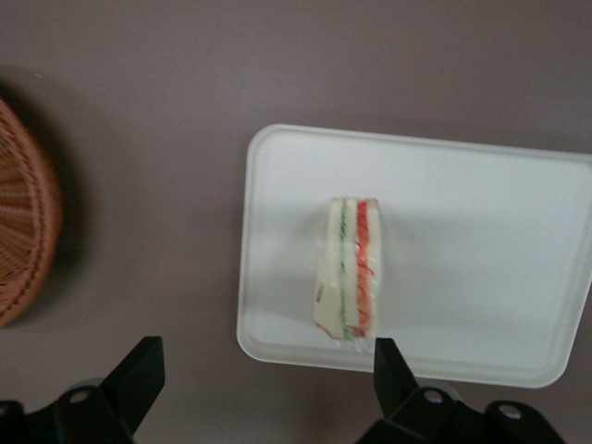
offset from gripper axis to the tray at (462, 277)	7.6 inches right, 1.7 inches down
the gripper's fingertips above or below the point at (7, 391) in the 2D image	above
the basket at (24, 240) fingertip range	14.4 inches
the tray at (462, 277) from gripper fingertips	11.8 inches
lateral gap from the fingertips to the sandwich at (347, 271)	2.2 inches right
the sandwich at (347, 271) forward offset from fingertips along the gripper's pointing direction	6.3 inches
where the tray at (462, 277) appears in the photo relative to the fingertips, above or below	above
